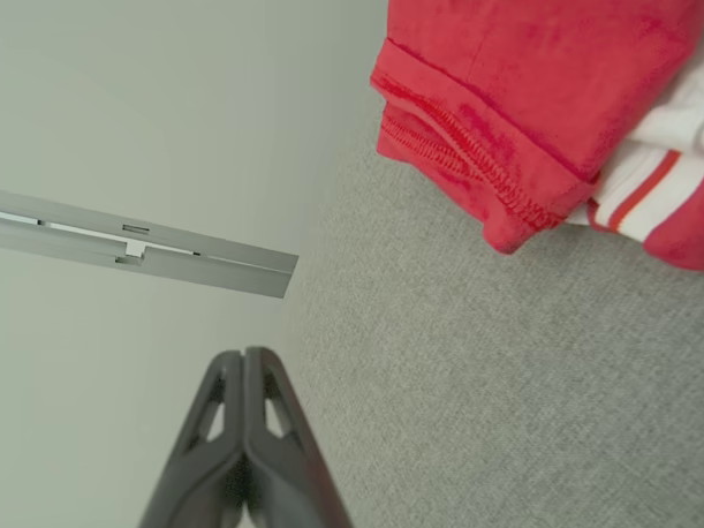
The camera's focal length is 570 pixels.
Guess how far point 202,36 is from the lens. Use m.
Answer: 0.664
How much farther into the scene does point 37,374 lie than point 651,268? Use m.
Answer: 0.616
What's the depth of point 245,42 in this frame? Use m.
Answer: 0.680
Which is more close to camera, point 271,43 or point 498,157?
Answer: point 498,157
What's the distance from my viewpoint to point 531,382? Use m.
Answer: 0.205
